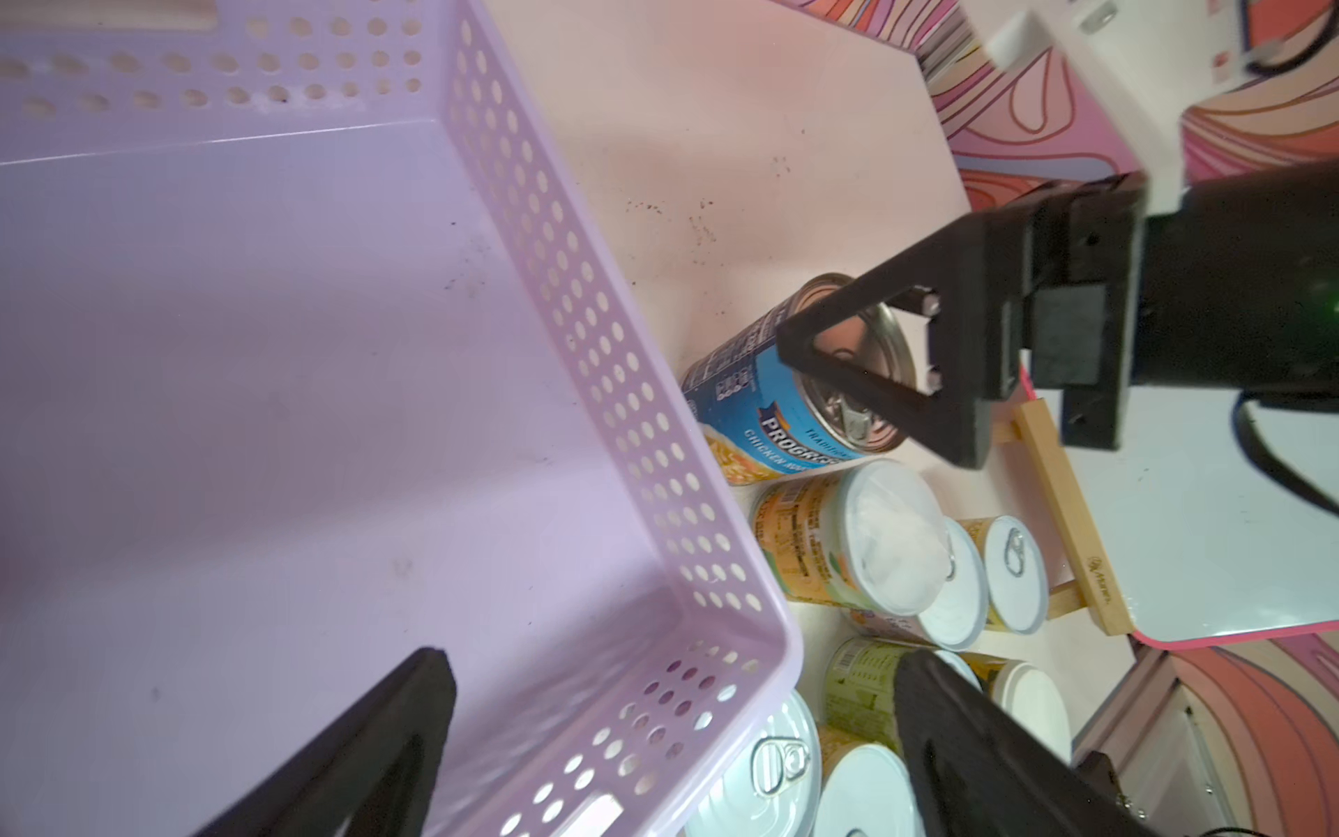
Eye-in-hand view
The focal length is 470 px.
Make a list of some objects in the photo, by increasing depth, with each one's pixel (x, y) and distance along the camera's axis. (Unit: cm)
silver tin can: [772, 789], 20.7 cm
purple plastic basket: [323, 363], 21.4 cm
blue soup can: [760, 418], 22.8 cm
yellow food can: [867, 791], 22.9 cm
yellow food can: [872, 535], 23.7 cm
yellow food can: [1012, 561], 33.0 cm
wooden stand: [1095, 586], 38.7 cm

